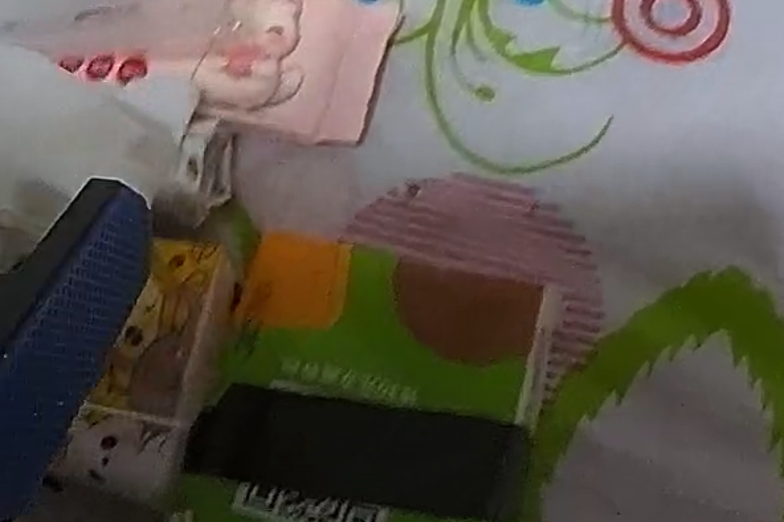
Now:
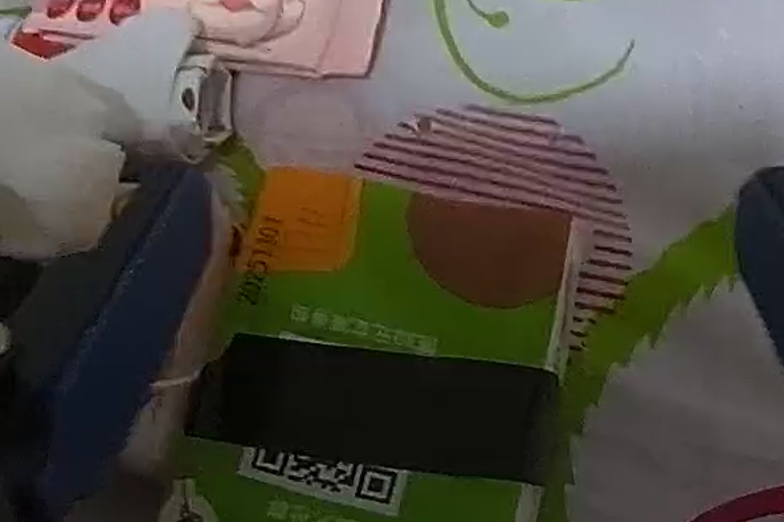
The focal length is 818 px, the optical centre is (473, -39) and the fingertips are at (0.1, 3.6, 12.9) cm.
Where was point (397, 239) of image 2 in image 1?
[383, 299]
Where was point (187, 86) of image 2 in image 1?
[192, 153]
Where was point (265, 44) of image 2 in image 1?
[264, 110]
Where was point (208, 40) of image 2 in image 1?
[211, 105]
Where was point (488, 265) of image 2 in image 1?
[465, 325]
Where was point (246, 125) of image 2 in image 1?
[246, 188]
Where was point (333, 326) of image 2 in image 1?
[321, 378]
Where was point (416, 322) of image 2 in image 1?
[398, 375]
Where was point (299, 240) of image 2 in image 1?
[292, 298]
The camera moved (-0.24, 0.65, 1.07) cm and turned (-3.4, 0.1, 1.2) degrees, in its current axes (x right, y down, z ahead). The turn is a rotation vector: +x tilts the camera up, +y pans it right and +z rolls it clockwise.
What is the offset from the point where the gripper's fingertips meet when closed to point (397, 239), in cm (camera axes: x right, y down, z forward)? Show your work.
Same point in image 1: (383, 299)
Lens distortion: too large to triangulate
Depth by eye ~ 12.1 cm
Right of the camera ~ -1.2 cm
Down from the camera ~ 4.3 cm
Offset = (right, down, depth) - fingertips = (-1.2, 4.3, 12.1) - (0.1, 3.6, 12.9) = (-1.3, 0.7, -0.8) cm
Would closing now pinch that exact spot? yes
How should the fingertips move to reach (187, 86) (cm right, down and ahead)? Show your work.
Same point in image 1: (192, 153)
Lens distortion: too large to triangulate
Depth by eye ~ 14.7 cm
Right of the camera ~ -5.4 cm
Down from the camera ~ 2.4 cm
Offset = (right, down, depth) - fingertips = (-5.4, 2.4, 14.7) - (0.1, 3.6, 12.9) = (-5.5, -1.2, 1.8) cm
Would closing now pinch that exact spot? no
